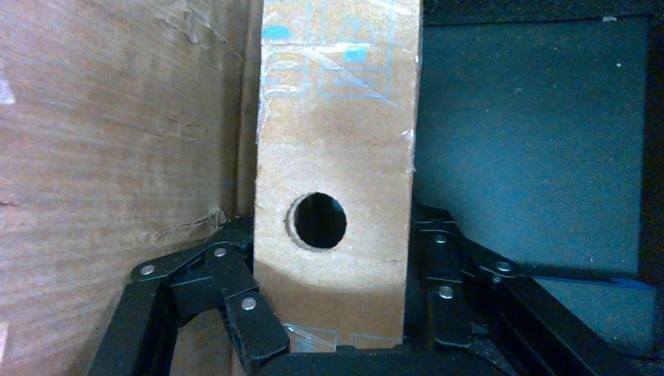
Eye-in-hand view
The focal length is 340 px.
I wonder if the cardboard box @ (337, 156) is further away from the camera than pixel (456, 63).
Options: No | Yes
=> No
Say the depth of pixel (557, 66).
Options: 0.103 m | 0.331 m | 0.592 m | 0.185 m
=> 0.185 m
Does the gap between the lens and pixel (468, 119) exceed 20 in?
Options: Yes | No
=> No
